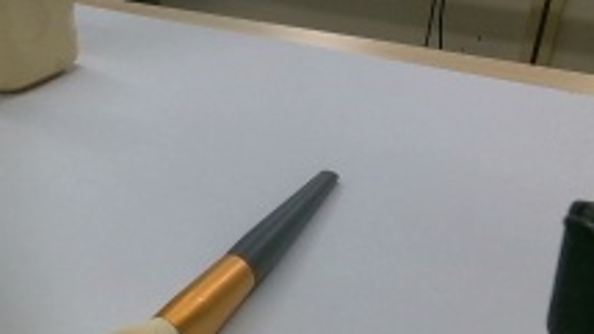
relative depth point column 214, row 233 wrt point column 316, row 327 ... 4.5 centimetres.
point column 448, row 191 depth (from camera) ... 30.7 centimetres.
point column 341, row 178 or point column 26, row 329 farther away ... Point column 341, row 178.
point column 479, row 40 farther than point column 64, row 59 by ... 107.0 centimetres.
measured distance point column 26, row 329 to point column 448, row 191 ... 20.4 centimetres.
